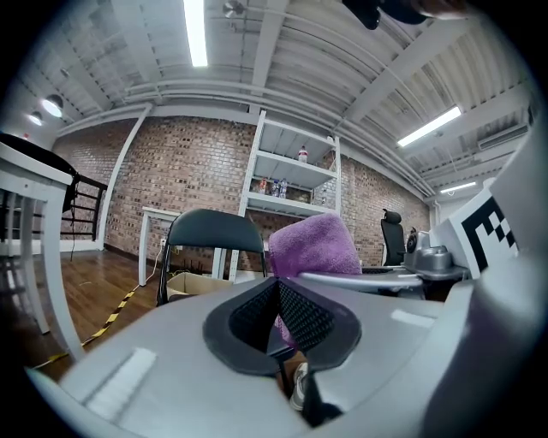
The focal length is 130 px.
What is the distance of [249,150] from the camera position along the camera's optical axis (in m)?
1.761

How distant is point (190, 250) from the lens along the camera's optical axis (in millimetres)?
1433

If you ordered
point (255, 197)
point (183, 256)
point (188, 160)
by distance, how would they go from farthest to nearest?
point (188, 160) > point (183, 256) > point (255, 197)

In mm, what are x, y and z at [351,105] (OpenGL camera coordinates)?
(1306, 1874, -1583)

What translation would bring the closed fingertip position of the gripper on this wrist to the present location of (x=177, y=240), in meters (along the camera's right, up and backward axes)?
(-0.387, -0.044, -0.323)

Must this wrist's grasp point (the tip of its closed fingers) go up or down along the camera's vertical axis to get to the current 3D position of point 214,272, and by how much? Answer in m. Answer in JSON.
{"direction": "down", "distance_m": 0.425}

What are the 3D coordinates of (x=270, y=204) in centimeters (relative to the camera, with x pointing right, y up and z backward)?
(-3.9, 11.6, -123.6)

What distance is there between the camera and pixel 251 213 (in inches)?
65.87

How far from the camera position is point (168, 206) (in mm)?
1421

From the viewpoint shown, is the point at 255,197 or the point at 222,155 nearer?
the point at 255,197

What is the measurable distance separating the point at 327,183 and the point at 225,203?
1.614 metres

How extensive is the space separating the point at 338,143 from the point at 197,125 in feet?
6.851

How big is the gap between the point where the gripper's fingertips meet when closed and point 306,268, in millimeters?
25

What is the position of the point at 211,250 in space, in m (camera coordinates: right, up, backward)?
(-0.784, -0.432, -1.504)

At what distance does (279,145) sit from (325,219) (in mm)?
1732

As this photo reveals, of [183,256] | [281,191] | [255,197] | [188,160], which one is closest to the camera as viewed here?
[255,197]

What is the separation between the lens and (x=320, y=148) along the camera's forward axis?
1.492 m

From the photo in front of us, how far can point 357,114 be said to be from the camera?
1516mm

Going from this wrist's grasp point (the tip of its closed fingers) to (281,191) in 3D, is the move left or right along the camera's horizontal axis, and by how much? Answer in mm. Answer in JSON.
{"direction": "right", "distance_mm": 59}

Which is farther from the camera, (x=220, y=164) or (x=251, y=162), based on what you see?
(x=220, y=164)

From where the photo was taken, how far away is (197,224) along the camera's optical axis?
0.511 metres

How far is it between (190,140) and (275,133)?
4.212 ft

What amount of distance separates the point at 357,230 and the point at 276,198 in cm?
182.6

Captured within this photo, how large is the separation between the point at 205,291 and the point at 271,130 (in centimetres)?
169.7

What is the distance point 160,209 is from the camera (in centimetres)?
139.0

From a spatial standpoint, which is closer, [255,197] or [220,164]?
[255,197]

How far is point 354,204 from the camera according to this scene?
2.127m
